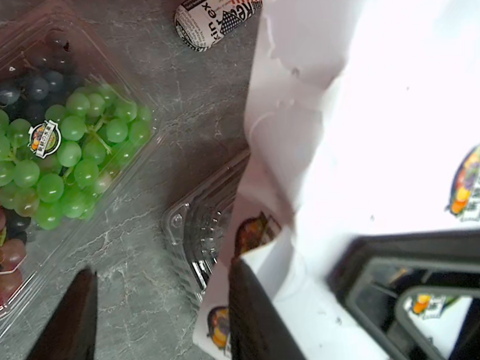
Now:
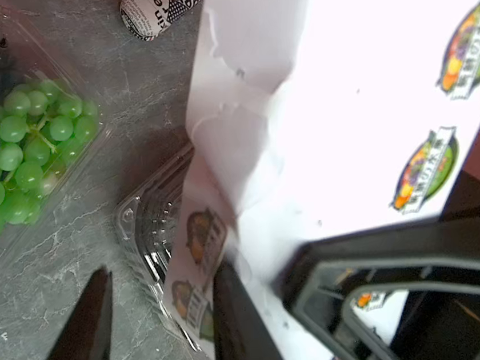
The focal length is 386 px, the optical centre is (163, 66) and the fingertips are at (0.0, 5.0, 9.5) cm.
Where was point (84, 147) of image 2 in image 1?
[137, 151]
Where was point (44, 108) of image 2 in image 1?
[101, 111]
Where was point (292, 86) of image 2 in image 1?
[345, 82]
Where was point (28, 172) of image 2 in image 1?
[86, 169]
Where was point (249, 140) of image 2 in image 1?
[305, 135]
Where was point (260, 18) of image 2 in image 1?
[313, 19]
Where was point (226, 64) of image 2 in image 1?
[282, 64]
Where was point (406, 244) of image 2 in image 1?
[464, 250]
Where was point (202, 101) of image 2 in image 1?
[259, 100]
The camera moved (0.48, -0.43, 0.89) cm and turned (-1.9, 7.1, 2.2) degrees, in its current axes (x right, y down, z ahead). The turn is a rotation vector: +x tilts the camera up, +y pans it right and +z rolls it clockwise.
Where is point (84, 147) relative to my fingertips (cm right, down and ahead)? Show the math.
Same point in image 1: (137, 151)
Lens distortion: small
Without the rotation = (137, 151) rotated by (1.9, -7.1, -2.2) degrees = (92, 141)
Shift in x = 92 - 84 = 8 px, too small to triangulate
Depth ≈ 30.3 cm
Right of the camera ≈ -6.2 cm
Down from the camera ≈ 6.0 cm
Offset = (right, down, depth) - fingertips = (-6.2, 6.0, 30.3) - (0.0, 5.0, 9.5) = (-6.2, 1.0, 20.8) cm
Between the fingers? no
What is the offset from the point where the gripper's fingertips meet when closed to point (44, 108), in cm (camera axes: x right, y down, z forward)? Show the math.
Same point in image 1: (101, 111)
Lens distortion: small
Without the rotation = (101, 111) rotated by (1.9, -7.1, -2.2) degrees = (53, 102)
Shift in x = 53 - 44 = 9 px, too small to triangulate
Depth ≈ 30.4 cm
Right of the camera ≈ -9.4 cm
Down from the camera ≈ 3.1 cm
Offset = (right, down, depth) - fingertips = (-9.4, 3.1, 30.4) - (0.0, 5.0, 9.5) = (-9.4, -1.9, 20.9) cm
Between the fingers? no
